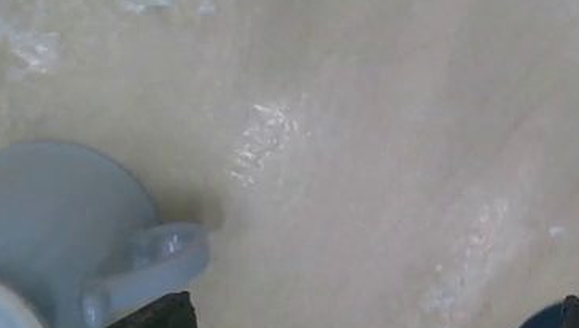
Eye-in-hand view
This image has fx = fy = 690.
what depth is pixel (543, 64) at
A rough figure will do. 285 mm
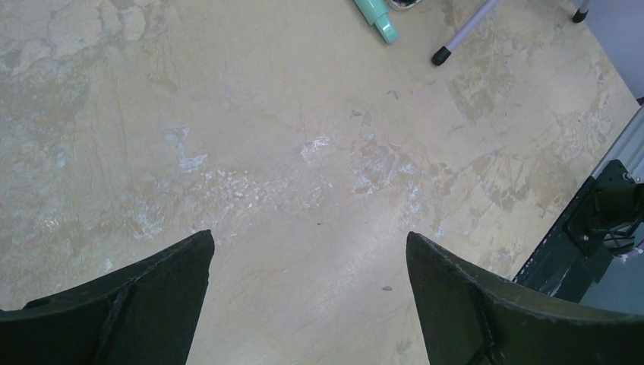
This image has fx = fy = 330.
what depth is pixel (157, 241) at
A rough figure will do. 349 mm
